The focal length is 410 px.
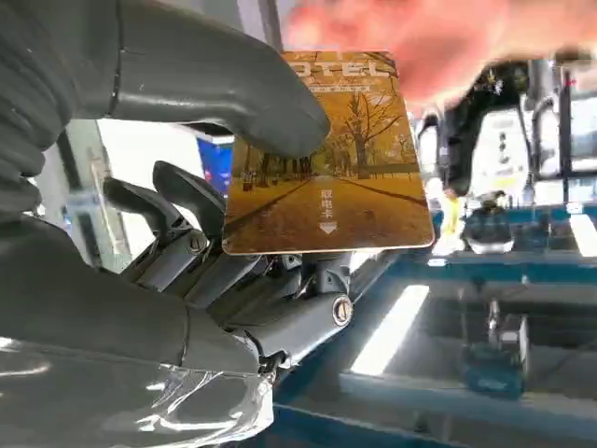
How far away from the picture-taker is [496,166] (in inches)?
65.99

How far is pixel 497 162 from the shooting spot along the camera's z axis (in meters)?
1.67

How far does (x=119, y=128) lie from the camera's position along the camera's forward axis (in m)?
3.05

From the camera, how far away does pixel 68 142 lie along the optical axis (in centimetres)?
319.3

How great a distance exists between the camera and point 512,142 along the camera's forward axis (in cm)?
165.0
